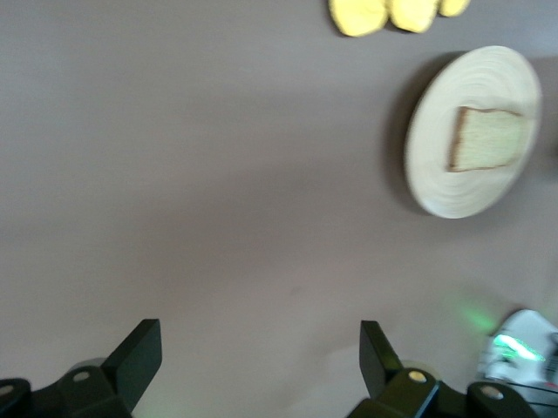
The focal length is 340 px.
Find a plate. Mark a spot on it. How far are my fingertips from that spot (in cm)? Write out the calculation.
Where the fingertips would meet: pixel (260, 340), depth ≈ 16.4 cm
Plate: pixel (491, 77), depth ≈ 59.3 cm
Ahead = object depth - fingertip depth = 59.3 - 16.4 = 42.9 cm
Right of the fingertips ≈ 38.1 cm
Down from the fingertips ≈ -30.1 cm
Distance = √(ahead² + right² + down²) = √(42.9² + 38.1² + (-30.1)²) = 64.8 cm
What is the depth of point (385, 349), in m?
0.124
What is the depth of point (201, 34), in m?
0.422
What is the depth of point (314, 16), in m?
0.467
